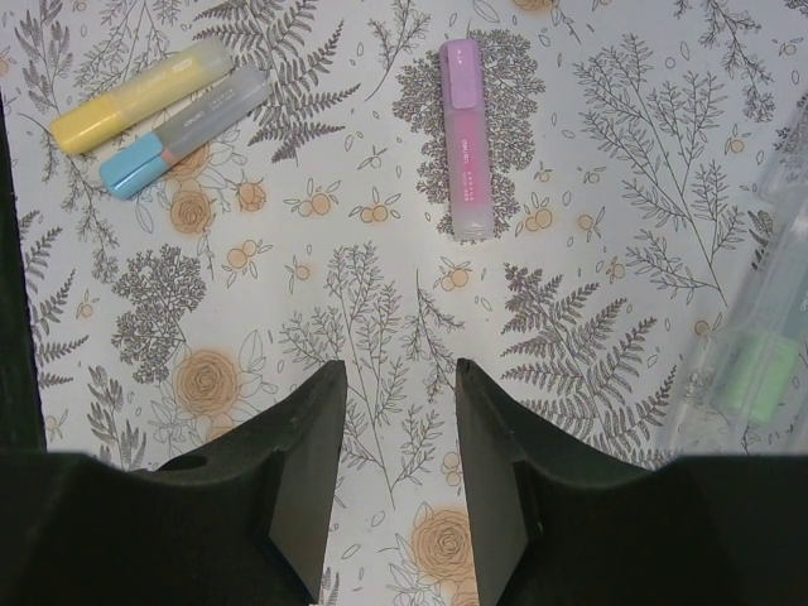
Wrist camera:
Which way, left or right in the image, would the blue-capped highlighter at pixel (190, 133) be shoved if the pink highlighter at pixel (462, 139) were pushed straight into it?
left
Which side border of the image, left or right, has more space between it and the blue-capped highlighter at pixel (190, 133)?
right
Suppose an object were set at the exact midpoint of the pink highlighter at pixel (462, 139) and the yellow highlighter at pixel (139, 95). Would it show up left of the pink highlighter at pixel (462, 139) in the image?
yes
